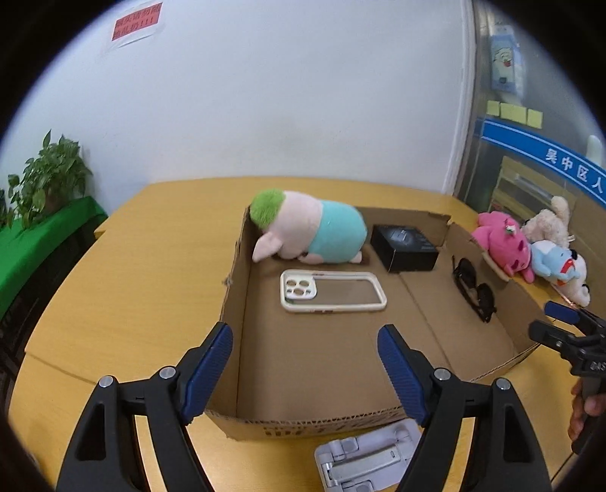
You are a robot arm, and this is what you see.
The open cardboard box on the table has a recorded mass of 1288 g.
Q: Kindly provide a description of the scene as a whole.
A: An open cardboard box containing several items rests on a yellow wooden table, with two gripper fingers bearing blue pads in the foreground. Further plush toys lie to the right of the box, near a glass panel with a blue sign, and part of another gripper held by a hand is visible at the right edge. A leafy green plant stands on a green-covered surface at the left, before a white wall.
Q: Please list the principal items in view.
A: Cardboard box, plush toys, phone case, black box, sunglasses, grey stand, table, plant
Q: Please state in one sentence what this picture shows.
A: The picture shows an open cardboard box on a yellow wooden table, holding a plush toy, a phone case, a small black box and a pair of dark sunglasses.
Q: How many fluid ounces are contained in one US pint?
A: 16 US fluid ounces
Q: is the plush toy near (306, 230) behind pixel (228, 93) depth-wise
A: Nope
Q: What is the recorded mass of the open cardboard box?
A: 1288 g
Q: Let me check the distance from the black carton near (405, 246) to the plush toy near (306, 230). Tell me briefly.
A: Roughly 182 millimeters.
